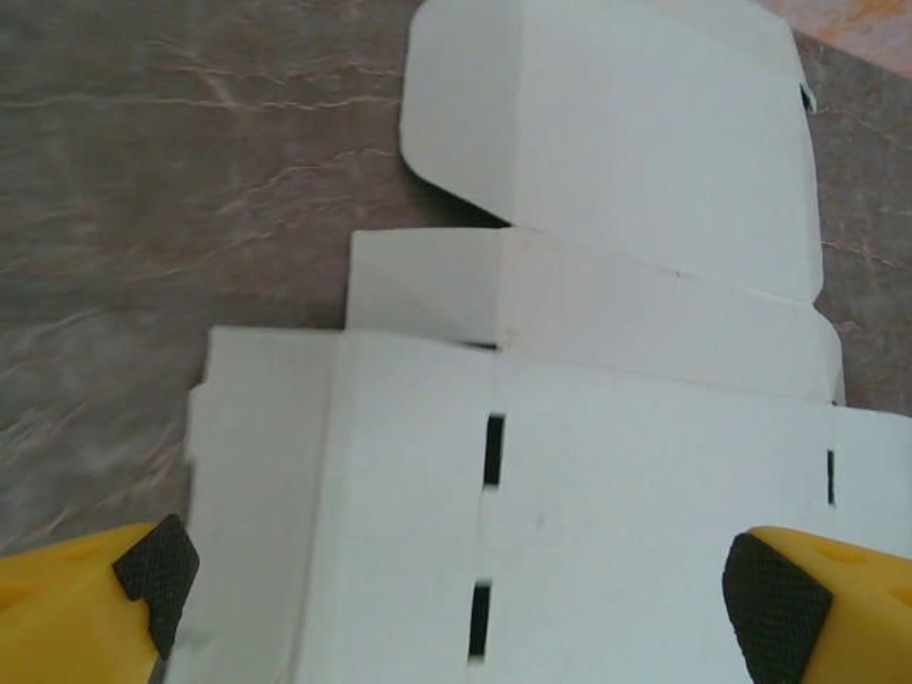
- How far is the flat paper box seen at [614, 472] laterally from where the fingertips are? A rough figure will do. Reply in plain English.
- 5 centimeters right to line up with the flat paper box seen at [614, 472].
- how far till the fingertips are even with the flat paper box seen at [614, 472]
A rough figure will do. Tell me briefly.
- 7 centimeters in the pointing direction.
